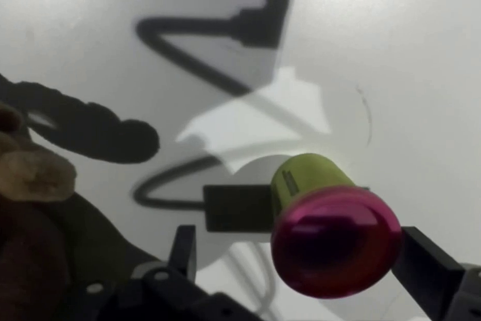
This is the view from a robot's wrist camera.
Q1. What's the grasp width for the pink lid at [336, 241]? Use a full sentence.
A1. The pink lid at [336, 241] measures 5.0 cm across.

